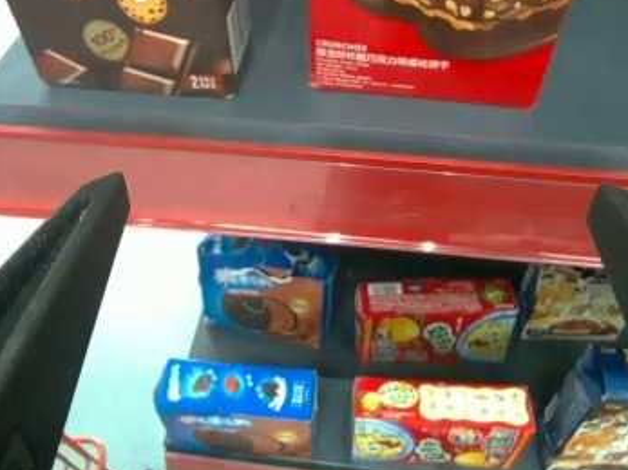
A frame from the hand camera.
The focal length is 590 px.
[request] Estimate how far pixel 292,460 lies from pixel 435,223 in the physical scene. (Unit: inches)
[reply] 14 inches
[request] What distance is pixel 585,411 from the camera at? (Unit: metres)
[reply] 0.44 metres
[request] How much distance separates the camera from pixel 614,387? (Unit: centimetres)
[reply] 42 centimetres
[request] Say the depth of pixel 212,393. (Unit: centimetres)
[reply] 50 centimetres
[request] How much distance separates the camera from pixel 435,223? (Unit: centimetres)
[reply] 24 centimetres
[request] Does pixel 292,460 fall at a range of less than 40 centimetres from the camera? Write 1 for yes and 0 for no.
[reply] 0
